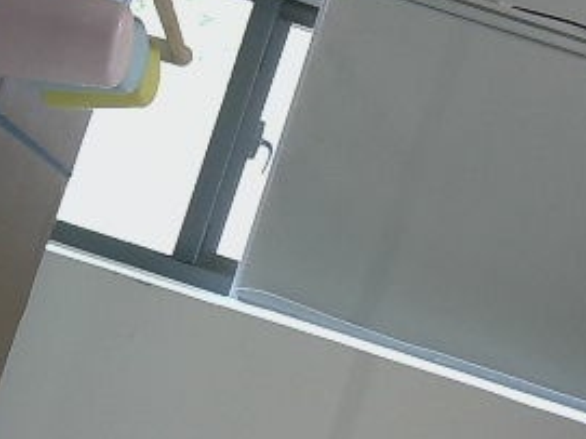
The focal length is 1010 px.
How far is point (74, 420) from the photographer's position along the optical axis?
241.9 cm

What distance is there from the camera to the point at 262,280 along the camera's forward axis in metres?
2.535

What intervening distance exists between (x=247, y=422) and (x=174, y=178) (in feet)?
2.374

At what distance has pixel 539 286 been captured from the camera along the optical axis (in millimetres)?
2532

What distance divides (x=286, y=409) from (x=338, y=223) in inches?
18.96

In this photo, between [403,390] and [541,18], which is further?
[403,390]

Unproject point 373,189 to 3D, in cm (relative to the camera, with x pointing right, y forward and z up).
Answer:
(20.1, 253.5, 7.6)

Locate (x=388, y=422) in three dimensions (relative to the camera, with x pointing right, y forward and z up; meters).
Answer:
(0.232, 2.436, -0.496)

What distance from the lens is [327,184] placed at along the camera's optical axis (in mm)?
2538

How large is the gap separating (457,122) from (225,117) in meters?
0.636

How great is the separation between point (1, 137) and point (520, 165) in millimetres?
1751

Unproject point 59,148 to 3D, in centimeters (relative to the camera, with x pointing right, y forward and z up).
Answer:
(-28.7, 124.0, 8.7)

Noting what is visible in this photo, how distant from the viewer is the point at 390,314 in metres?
2.528

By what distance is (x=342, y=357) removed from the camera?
2445 mm

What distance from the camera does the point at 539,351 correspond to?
8.306ft

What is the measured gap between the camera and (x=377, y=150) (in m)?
2.537

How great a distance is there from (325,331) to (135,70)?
5.836ft

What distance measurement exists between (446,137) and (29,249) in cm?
148.9

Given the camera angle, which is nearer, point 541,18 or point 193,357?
point 541,18

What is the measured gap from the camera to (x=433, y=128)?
2.536 metres
